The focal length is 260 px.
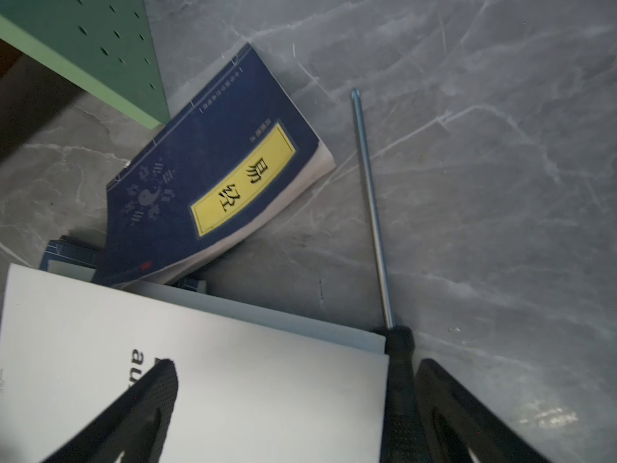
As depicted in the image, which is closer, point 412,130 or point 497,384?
point 497,384

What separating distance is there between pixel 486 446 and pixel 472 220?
11.9 cm

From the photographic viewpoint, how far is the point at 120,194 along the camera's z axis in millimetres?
230

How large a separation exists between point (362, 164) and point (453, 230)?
0.067 metres

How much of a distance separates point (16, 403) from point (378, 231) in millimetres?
279

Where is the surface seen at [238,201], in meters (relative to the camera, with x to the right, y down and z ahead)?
(-0.051, -0.021, 0.188)

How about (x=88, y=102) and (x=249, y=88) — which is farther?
(x=88, y=102)

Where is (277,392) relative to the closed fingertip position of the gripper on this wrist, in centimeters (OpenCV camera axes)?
(-0.9, 2.2, 2.7)

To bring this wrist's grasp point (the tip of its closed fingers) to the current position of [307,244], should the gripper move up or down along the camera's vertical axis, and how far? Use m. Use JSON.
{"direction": "up", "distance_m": 0.040}

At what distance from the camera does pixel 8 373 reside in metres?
0.181

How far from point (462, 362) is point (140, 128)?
0.318m

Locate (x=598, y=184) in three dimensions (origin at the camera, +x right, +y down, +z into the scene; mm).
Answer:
(149, -23, 142)

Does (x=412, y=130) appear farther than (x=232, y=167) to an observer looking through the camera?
No

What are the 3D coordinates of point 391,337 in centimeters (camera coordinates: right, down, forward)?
(4.3, 5.2, 14.1)

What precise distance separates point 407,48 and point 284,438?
0.229 m

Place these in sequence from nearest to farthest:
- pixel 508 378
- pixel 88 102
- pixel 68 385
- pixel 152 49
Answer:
pixel 508 378 < pixel 68 385 < pixel 152 49 < pixel 88 102

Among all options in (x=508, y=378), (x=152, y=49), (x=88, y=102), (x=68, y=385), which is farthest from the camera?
(x=88, y=102)

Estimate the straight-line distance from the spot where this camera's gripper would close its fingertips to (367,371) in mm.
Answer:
38

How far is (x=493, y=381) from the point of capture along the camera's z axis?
14.4 cm

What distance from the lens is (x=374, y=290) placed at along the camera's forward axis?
0.549 feet

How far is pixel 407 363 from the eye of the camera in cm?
13.9

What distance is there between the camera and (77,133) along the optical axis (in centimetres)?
28.1

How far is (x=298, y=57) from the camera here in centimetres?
20.5

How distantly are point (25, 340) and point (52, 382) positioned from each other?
39 mm

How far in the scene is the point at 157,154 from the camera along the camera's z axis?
0.226 meters

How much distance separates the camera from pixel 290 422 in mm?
120

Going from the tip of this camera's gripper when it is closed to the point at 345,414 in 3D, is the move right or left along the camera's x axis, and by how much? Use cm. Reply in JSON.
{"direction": "right", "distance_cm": 2.2}
